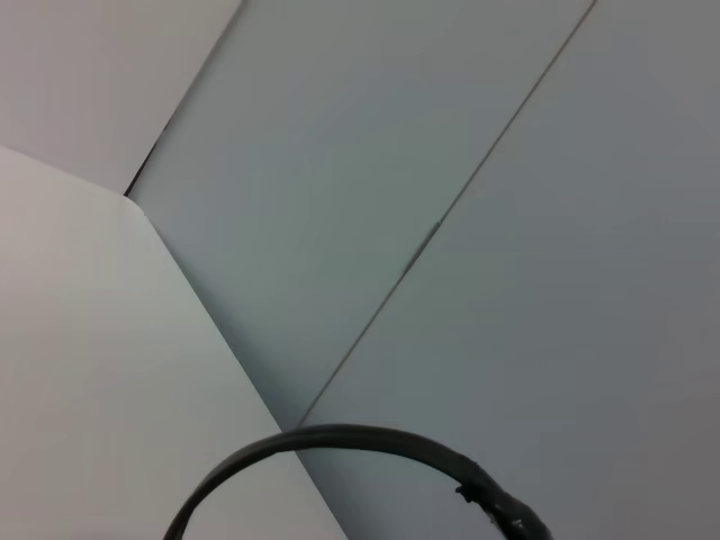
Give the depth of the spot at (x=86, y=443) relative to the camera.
385 mm.
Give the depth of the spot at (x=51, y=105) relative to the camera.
695 mm.
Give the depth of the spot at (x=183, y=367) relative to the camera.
527 mm.
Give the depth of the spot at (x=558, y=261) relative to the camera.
438 mm.
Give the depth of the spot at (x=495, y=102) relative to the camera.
505 mm.
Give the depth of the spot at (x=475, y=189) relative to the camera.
498 mm.
